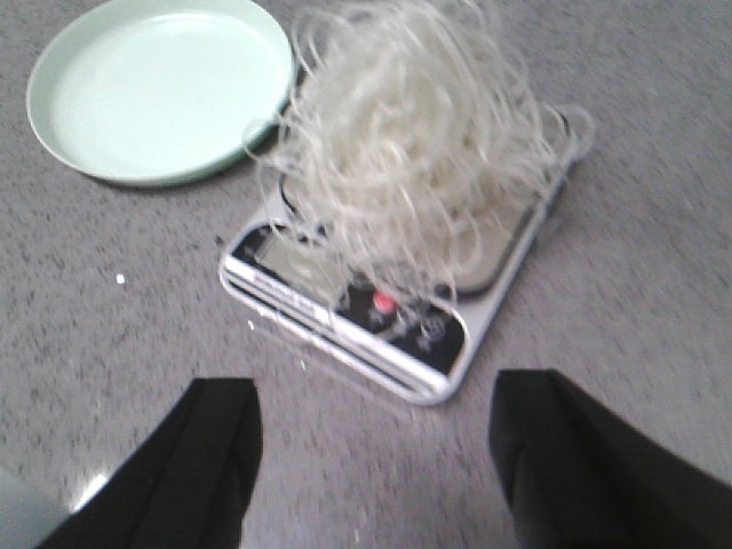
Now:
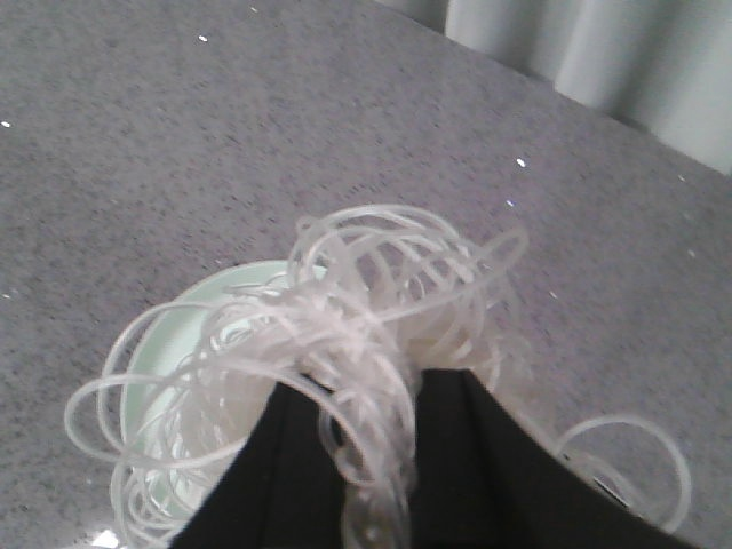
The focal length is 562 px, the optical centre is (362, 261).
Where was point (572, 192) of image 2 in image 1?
out of view
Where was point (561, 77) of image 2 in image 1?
out of view
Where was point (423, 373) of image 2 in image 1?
on the gripper
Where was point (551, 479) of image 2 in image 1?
on the gripper
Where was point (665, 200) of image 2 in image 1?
out of view
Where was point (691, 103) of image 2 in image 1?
out of view
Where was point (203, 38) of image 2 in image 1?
out of view
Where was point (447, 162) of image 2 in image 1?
out of view
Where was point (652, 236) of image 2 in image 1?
out of view
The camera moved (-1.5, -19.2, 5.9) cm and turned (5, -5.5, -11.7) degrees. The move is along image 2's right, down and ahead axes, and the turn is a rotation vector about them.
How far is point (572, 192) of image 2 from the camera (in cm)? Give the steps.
Same point in image 1: out of view, so can't triangulate
Estimated depth ≈ 47.6 cm
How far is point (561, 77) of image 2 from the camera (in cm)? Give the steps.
Same point in image 1: out of view, so can't triangulate
Estimated depth ≈ 54.3 cm
